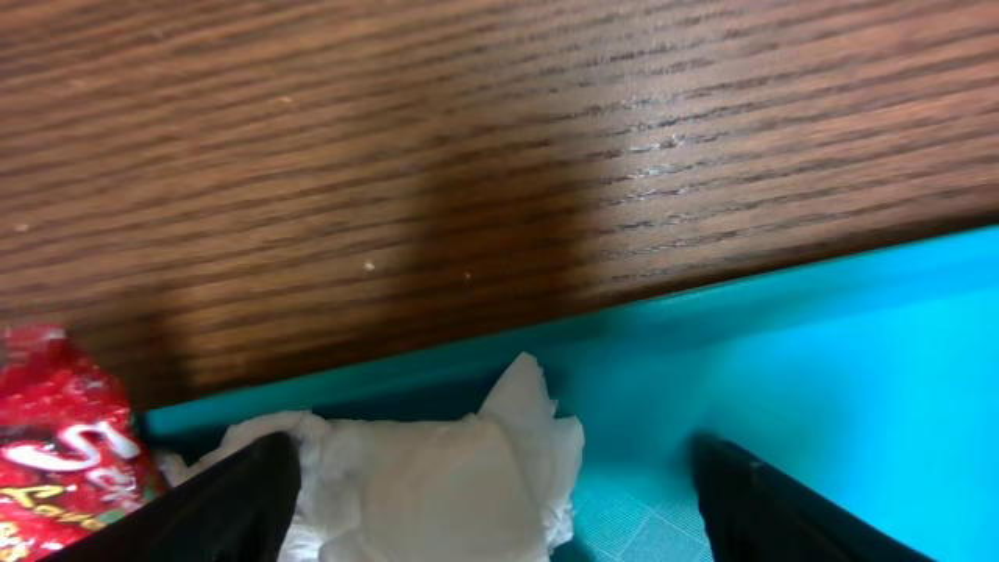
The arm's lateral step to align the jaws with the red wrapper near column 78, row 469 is 7.6 centimeters left.
